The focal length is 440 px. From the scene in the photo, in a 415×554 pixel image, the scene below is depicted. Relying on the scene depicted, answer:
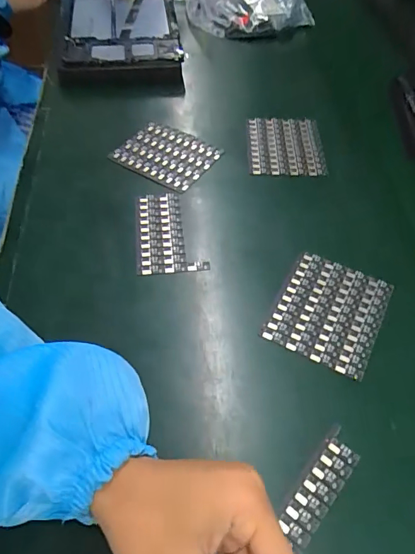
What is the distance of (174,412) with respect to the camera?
30.7 cm

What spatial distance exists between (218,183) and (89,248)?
0.150 metres

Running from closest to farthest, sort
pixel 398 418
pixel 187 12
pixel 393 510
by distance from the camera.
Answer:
pixel 393 510, pixel 398 418, pixel 187 12

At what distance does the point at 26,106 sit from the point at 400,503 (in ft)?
2.644

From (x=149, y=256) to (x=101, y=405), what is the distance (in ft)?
0.547

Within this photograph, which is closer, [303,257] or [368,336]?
[368,336]

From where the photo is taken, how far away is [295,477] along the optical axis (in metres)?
0.286

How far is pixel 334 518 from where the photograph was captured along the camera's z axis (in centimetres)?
27.3

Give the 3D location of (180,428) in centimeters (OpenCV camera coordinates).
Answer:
(-1.9, 10.3, 30.1)

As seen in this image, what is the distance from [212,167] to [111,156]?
0.363ft

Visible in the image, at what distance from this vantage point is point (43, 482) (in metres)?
0.220

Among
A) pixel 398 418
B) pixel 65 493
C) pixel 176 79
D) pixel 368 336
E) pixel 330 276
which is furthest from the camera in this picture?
pixel 176 79

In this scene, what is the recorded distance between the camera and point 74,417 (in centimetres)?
24.0

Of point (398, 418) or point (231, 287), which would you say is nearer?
point (398, 418)

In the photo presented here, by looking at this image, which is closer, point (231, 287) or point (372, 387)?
point (372, 387)

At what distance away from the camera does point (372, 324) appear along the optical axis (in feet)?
1.168

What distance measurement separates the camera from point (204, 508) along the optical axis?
214 mm

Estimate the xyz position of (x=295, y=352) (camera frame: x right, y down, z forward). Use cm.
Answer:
(6.8, 5.8, 34.2)

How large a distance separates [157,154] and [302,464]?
34.1 centimetres

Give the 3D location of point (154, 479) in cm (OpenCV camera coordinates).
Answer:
(-2.7, 10.4, 22.7)

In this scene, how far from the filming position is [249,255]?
40.0 centimetres

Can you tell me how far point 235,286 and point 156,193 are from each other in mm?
136

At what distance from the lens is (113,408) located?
0.865ft
